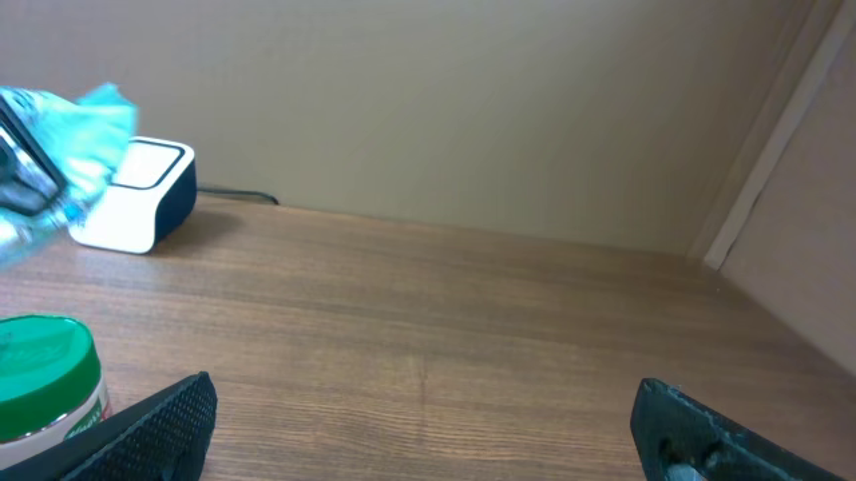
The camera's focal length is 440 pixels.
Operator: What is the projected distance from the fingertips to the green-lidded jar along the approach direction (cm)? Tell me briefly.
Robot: Roughly 8.0 cm ahead of the tips.
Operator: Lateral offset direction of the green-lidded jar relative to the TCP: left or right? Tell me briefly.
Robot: The green-lidded jar? left.
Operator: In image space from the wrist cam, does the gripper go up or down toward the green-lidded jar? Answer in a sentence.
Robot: Nudge it down.
